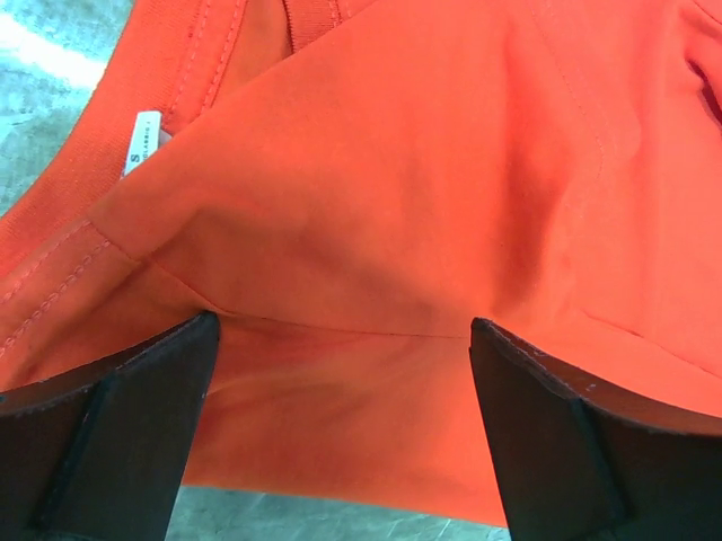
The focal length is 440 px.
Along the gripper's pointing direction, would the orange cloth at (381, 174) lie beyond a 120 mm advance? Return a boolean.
false
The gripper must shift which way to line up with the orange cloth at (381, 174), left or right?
right
